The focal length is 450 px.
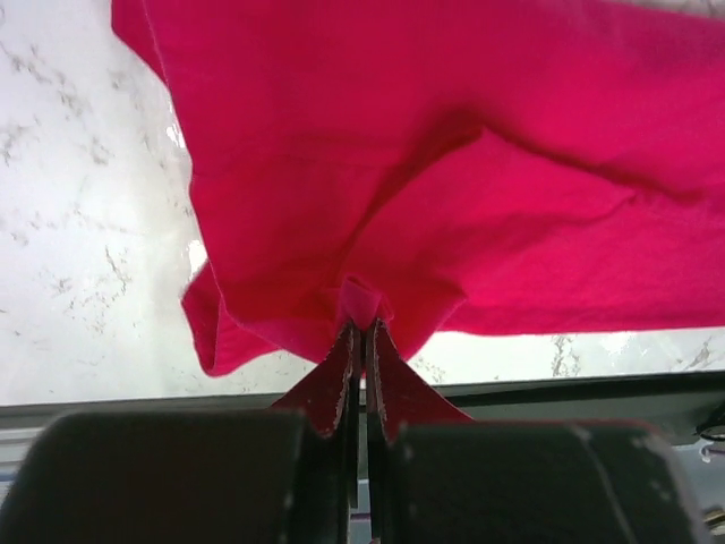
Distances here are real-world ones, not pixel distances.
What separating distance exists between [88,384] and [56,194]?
0.458 ft

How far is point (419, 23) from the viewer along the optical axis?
15.4 cm

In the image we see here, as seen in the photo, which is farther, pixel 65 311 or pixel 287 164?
pixel 65 311

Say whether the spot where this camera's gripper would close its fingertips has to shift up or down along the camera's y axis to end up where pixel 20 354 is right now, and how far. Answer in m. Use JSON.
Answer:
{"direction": "down", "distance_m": 0.026}

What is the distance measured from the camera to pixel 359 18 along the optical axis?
150mm

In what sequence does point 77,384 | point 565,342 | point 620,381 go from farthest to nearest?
point 620,381, point 565,342, point 77,384

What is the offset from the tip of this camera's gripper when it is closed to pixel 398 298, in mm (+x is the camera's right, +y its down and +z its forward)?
(17, -6, 81)

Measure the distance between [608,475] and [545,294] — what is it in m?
0.265

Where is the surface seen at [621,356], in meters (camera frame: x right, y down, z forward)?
(0.208, 0.068, 0.362)

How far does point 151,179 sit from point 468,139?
5.29 inches

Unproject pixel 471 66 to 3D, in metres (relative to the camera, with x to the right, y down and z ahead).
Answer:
(0.039, -0.078, 0.166)

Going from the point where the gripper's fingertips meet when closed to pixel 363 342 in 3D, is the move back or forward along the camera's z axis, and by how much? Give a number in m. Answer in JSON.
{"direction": "back", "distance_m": 0.026}

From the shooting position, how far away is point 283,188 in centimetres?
19.3

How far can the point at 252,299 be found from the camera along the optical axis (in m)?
0.213

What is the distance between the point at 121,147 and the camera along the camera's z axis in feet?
0.575

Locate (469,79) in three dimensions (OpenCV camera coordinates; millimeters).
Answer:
(39, -74, 170)

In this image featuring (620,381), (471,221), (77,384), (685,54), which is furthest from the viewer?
(620,381)

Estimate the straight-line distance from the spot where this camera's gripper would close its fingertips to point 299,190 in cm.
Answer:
7.7

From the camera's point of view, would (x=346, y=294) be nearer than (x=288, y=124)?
Yes

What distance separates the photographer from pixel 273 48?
15.2cm

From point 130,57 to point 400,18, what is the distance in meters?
0.095

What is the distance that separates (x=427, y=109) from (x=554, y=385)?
0.293 meters

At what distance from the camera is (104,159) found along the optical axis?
17.7 centimetres

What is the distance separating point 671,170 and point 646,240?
51 mm

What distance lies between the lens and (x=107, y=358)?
257 mm

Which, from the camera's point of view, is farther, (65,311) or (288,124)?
(65,311)

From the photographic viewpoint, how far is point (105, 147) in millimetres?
174
